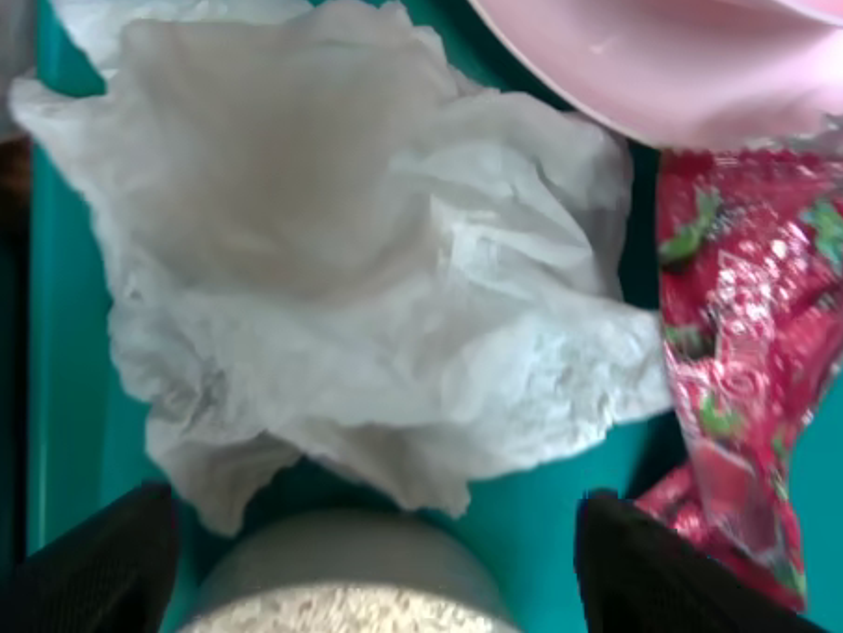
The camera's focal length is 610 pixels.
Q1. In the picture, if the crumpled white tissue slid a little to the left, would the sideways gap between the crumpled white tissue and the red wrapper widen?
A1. yes

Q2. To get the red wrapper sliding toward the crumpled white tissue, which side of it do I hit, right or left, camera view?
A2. right

